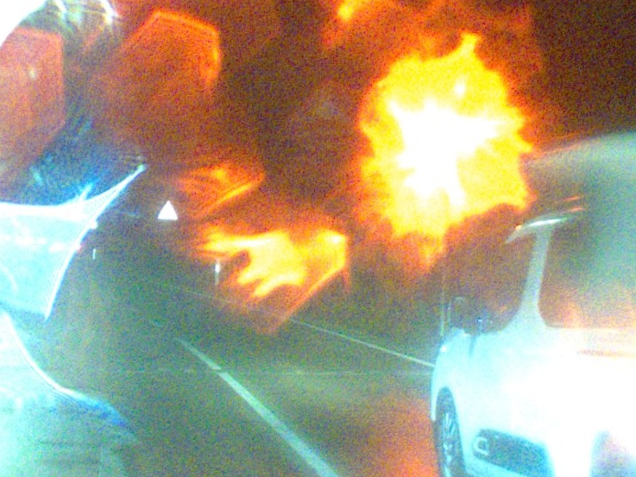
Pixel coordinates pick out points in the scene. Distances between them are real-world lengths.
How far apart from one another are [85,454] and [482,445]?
3.41 m

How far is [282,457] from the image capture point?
33.6ft

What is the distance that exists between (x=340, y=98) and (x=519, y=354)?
38.5 meters

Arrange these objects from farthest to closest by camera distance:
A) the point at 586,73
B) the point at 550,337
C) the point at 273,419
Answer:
the point at 586,73
the point at 273,419
the point at 550,337

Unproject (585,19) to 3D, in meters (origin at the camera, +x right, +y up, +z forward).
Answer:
(5.10, 4.00, 27.51)

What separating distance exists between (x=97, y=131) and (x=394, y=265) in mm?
34157

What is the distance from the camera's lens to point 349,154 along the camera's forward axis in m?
46.6

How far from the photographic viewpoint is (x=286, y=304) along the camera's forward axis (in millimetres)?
34155

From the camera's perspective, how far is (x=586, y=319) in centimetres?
697

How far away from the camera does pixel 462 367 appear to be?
901 centimetres

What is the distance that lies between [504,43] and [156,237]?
30743 mm

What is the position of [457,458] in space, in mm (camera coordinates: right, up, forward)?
(864, -1305, 8791)

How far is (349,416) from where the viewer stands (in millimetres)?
13101

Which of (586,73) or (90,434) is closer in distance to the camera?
(90,434)

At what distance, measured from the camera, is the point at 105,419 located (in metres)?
12.1

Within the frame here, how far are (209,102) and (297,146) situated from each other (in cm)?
604

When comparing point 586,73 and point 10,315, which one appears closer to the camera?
point 586,73

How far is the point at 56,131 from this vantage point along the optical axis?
40788mm

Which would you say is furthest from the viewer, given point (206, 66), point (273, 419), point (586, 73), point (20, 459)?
point (206, 66)

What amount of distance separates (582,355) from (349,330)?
1882cm

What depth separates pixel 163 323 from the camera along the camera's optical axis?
59.6 m

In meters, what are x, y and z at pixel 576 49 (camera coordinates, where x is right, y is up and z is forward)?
(5.00, 3.51, 27.90)

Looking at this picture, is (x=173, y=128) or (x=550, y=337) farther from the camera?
(x=173, y=128)
